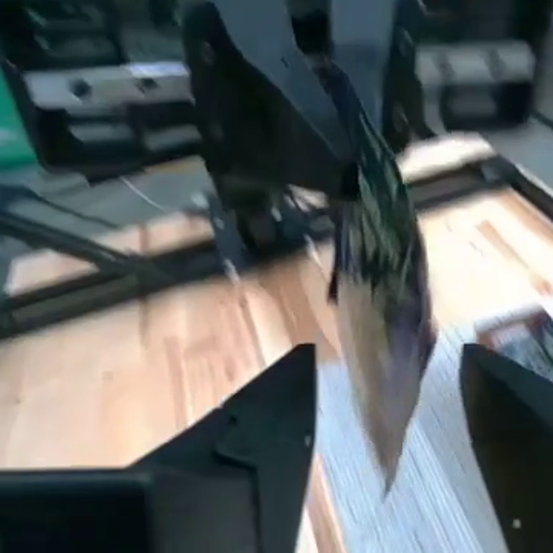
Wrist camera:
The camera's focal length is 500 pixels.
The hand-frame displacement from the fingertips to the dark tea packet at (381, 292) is 3 mm to the left, 15 mm up and 3 mm forward.
